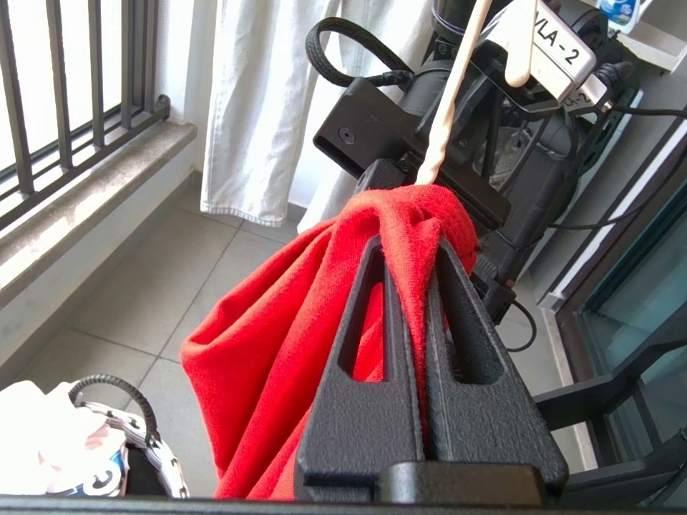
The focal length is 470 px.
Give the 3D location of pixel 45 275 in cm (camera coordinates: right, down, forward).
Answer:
(-63.8, 3.8, 102.2)

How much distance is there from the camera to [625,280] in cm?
156.2

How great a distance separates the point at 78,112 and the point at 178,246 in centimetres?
48.9

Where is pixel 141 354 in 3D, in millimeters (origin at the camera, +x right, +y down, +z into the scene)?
(-524, 252, 1227)

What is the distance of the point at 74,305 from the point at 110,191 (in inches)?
11.67

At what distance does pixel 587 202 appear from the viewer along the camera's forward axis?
5.418 feet

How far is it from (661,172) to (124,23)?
1.59 meters

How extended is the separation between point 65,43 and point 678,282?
1746mm

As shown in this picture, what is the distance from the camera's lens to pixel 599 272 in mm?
1601

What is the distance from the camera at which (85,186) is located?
1155mm

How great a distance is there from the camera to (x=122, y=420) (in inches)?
26.23

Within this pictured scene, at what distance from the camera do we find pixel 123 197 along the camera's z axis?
3.936ft

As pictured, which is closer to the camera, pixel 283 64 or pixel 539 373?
pixel 283 64

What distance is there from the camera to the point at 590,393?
0.36 meters

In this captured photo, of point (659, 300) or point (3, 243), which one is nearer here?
point (3, 243)

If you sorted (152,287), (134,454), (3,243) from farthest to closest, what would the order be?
(152,287) → (3,243) → (134,454)

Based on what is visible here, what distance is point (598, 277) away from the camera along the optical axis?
5.239 feet

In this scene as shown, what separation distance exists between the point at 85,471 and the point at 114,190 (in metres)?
0.75

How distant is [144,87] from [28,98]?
436 millimetres

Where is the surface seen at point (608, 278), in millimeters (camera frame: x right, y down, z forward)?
(921, 74, 1577)

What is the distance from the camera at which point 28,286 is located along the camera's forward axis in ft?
3.21

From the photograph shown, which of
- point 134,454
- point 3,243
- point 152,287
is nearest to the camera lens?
point 134,454
